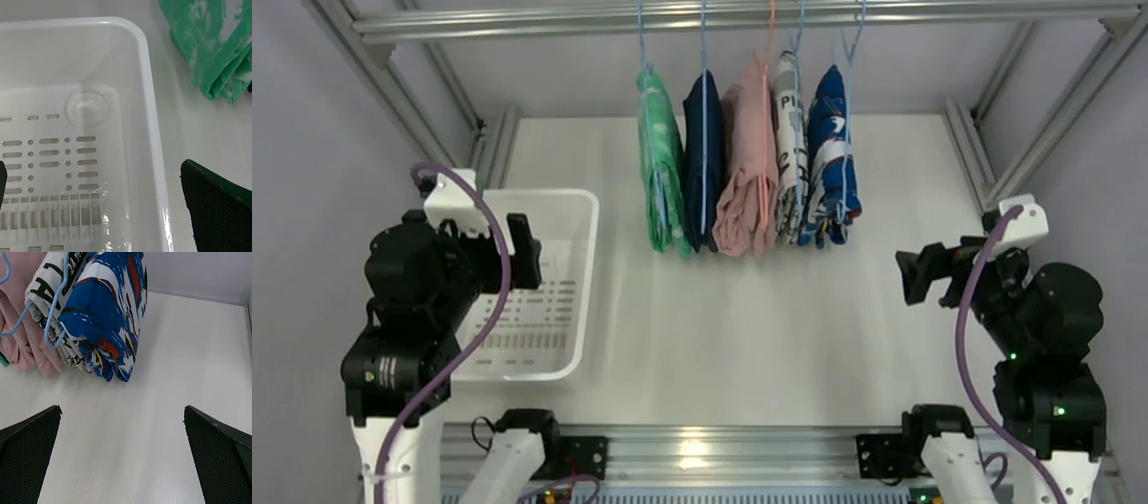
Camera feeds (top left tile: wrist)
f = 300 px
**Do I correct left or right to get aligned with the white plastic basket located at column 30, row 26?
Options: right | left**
left

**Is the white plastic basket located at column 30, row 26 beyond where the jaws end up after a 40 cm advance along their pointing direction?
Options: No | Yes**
No

